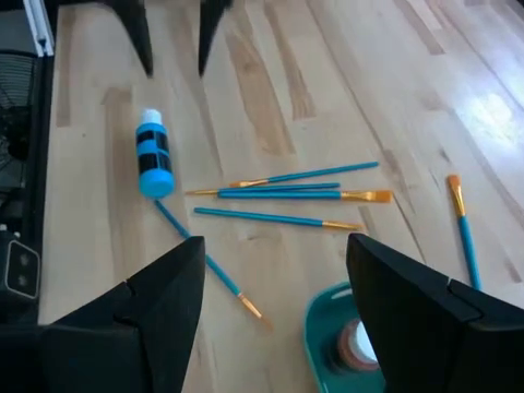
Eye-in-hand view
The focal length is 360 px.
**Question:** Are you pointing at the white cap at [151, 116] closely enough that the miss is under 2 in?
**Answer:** No.

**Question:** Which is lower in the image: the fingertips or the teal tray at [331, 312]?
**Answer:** The teal tray at [331, 312].

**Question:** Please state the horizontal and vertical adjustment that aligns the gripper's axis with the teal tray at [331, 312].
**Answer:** 5 cm right, 13 cm down.

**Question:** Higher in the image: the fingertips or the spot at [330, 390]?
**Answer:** The fingertips.

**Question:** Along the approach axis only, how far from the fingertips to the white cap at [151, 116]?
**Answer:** 30 cm.

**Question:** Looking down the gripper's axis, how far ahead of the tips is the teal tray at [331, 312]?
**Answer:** 14 cm.

